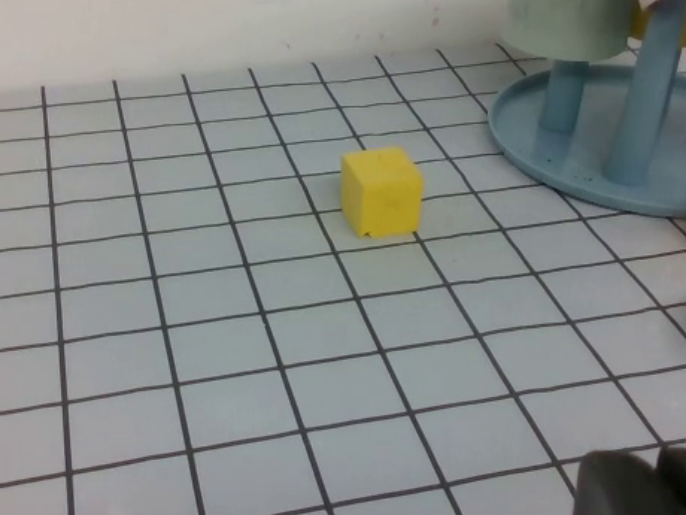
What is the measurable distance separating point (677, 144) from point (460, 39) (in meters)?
0.196

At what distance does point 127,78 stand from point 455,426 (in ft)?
1.228

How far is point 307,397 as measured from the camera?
39.5 cm

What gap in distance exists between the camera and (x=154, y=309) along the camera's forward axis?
0.438 metres

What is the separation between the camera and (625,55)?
2.231 feet

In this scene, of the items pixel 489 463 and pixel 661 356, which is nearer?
pixel 489 463

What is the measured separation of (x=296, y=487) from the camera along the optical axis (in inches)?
13.93

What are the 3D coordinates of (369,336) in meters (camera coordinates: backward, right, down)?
(-0.430, 0.012, 0.038)

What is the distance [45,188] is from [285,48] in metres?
0.224

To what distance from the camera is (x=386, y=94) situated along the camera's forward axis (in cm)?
64.2

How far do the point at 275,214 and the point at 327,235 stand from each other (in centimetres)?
3.5

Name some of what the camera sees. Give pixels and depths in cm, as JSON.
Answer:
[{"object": "stand", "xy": [598, 164], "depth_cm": 56.6}]

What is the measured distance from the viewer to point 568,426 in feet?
1.279

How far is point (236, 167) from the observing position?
1.809ft

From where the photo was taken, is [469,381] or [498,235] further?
[498,235]

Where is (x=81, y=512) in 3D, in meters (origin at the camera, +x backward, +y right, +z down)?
(-0.339, -0.099, 0.097)

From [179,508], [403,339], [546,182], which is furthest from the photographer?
[546,182]

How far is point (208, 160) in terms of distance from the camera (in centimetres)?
55.6
